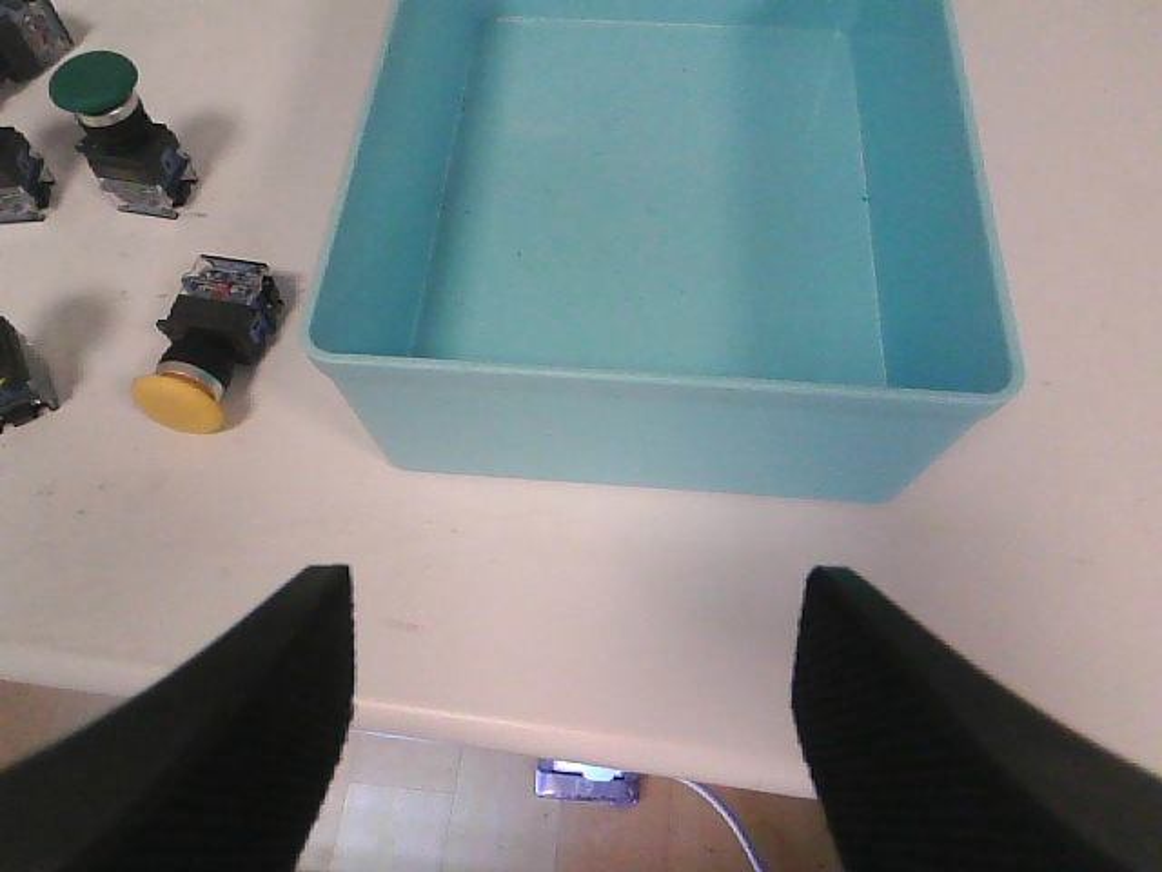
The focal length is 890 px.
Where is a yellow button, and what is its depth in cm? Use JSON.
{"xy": [171, 400], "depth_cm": 37.9}
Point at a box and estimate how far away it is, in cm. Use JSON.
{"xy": [663, 244], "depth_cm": 44.3}
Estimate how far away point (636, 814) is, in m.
1.053
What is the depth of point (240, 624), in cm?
9.5
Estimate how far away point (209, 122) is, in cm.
49.0
